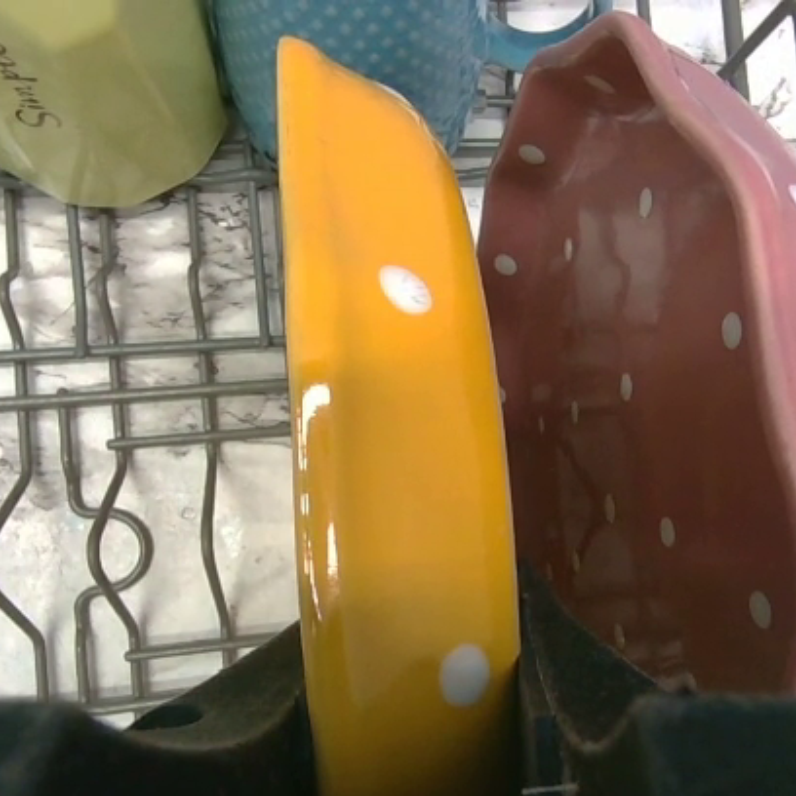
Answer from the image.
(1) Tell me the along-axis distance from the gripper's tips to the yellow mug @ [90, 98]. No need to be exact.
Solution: 0.12 m
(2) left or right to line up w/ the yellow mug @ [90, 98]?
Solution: left
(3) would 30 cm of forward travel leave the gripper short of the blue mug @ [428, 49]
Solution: no
